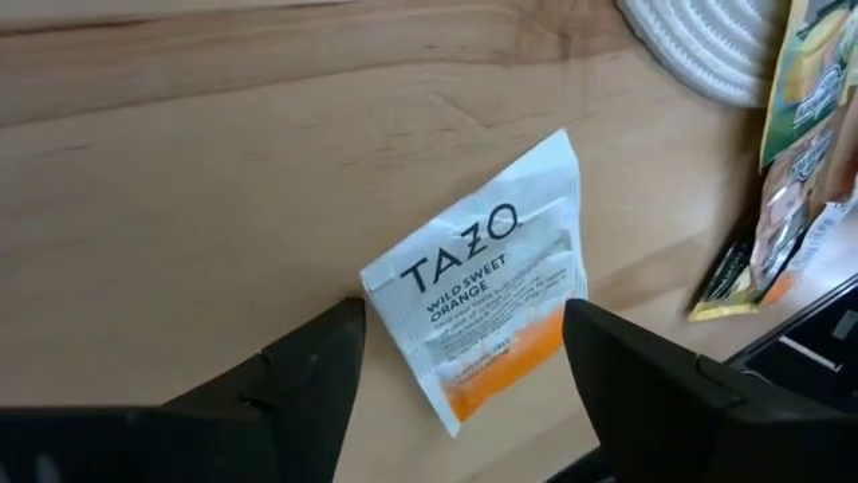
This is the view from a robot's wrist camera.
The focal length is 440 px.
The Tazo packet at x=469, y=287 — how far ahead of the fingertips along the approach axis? 1.4 centimetres in the pointing direction.
